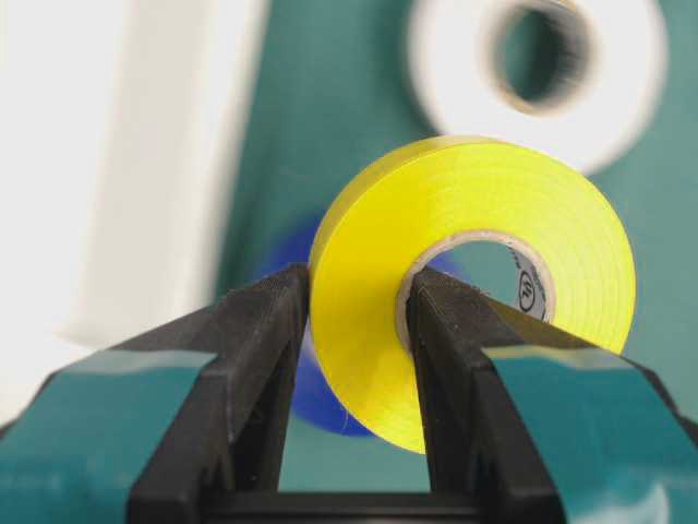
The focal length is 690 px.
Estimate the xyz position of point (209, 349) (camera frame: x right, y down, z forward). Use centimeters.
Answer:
(-1.7, 1.3, 9.4)

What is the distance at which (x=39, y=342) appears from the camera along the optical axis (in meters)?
0.234

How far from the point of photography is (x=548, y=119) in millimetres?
219

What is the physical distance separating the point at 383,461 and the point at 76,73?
6.78 inches

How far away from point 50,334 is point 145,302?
0.034 metres

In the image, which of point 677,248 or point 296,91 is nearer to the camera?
point 296,91

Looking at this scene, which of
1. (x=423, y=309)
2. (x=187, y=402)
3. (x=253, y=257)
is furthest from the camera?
(x=253, y=257)

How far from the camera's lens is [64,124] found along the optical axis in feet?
0.720

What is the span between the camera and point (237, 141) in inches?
8.98

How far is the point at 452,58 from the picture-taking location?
0.692ft

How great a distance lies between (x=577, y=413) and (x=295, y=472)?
0.661ft

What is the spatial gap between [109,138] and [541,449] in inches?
7.41

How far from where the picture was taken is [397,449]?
0.260 meters

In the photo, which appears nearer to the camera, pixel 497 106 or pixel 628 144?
pixel 497 106

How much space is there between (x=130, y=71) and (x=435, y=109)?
0.316 feet

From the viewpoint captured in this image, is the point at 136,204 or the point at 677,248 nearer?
the point at 136,204

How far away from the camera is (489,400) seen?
0.078 metres

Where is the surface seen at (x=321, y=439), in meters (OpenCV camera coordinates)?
(-0.006, 0.067, 0.256)

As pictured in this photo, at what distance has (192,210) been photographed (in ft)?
0.620

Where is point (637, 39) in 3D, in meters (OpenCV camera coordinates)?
(0.093, -0.067, 0.215)

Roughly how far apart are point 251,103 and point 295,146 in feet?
0.065

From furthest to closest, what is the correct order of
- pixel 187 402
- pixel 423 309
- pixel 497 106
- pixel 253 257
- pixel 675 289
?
pixel 675 289 > pixel 253 257 > pixel 497 106 > pixel 423 309 > pixel 187 402

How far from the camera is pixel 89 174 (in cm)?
22.4
